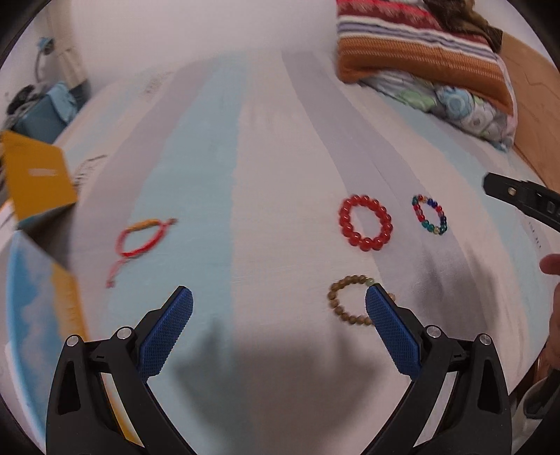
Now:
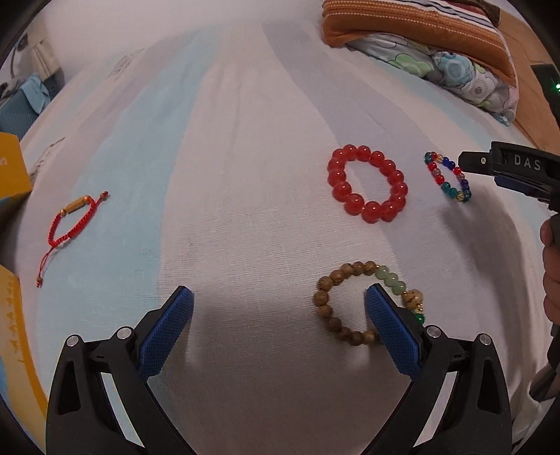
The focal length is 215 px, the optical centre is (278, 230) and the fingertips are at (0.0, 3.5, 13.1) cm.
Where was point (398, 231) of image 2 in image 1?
[383, 257]
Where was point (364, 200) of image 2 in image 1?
[361, 236]
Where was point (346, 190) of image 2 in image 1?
[350, 229]
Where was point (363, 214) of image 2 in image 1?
[360, 245]
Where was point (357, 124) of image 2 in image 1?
[362, 173]
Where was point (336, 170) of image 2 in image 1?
[344, 215]
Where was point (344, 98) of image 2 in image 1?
[354, 146]
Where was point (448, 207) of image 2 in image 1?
[425, 238]
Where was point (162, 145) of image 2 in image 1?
[216, 182]
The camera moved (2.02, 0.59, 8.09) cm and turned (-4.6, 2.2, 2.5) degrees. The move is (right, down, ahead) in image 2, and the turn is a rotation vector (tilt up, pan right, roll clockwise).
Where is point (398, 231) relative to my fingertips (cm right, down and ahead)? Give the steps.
Match in image 1: (383, 257)
Lens distortion: large, but it mostly cancels out here
Corrected for the turn = (383, 257) rotated by (4.6, -2.2, -2.5) degrees = (373, 235)
Shift in x = 373 - 398 = -25 px
Pixels from centre = 373 - 278 = 95 px
Depth = (focal length * move right - pixels from centre * move ahead) / shift = (215 * 2.02 - 95 * 8.09) / (-25) = (434.3 - 768.55) / (-25) = -334.25 / (-25) = 13.4 cm
Right of the camera: about 8.4 cm
Down from the camera: about 0.1 cm
From the fingertips = (right, down, depth) - fingertips = (8.4, 0.1, 13.4) - (0.0, 3.5, 13.1) = (8.4, -3.4, 0.3) cm
Is that point where the fingertips would close? no
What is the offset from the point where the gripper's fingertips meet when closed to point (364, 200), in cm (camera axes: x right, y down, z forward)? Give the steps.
Match in image 1: (361, 236)
Lens distortion: too large to triangulate
Depth: about 14.1 cm
Right of the camera: about 6.0 cm
Down from the camera: about -2.1 cm
From the fingertips = (right, down, depth) - fingertips = (6.0, -2.1, 14.1) - (0.0, 3.5, 13.1) = (6.0, -5.6, 1.0) cm
Is that point where the fingertips would close? no
